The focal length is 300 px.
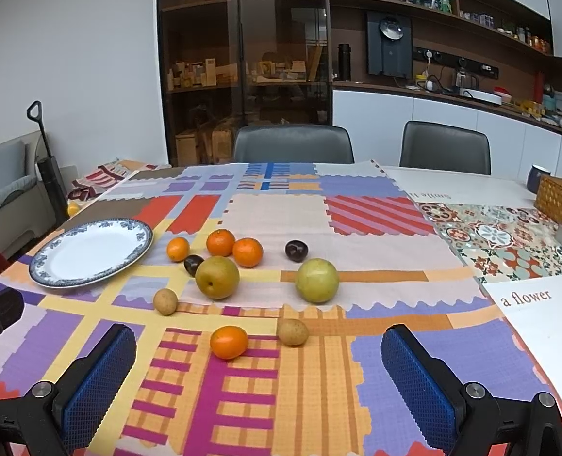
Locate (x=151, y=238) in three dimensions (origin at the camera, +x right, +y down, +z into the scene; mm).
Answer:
(-197, 16, 427)

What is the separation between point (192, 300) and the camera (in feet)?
1.06

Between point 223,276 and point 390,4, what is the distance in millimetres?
1677

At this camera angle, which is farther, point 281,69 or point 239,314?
point 281,69

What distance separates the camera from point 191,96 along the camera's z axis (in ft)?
4.76

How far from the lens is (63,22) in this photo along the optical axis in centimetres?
128.8

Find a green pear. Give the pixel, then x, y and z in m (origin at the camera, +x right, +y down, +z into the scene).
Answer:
[316, 280], at (0.038, 0.055, 0.309)

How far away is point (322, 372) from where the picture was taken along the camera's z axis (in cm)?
23.8

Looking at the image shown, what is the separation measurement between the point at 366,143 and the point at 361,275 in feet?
3.58

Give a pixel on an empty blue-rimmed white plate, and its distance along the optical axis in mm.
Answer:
(92,258), 395 mm

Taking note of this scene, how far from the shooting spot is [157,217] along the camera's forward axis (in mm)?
531

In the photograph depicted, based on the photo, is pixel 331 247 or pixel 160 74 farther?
pixel 160 74

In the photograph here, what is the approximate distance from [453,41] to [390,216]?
66.82 inches

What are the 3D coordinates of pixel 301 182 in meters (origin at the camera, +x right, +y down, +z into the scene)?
(0.048, -0.105, 0.695)

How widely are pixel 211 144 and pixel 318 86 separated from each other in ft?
2.09

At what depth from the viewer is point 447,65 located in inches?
56.64

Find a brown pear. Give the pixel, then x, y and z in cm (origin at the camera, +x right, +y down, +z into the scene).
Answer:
[217,277], at (-6.7, 5.2, 30.7)

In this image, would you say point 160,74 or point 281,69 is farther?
point 281,69

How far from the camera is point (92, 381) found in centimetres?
6.7

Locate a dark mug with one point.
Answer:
[536, 177]

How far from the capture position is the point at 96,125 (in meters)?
1.65
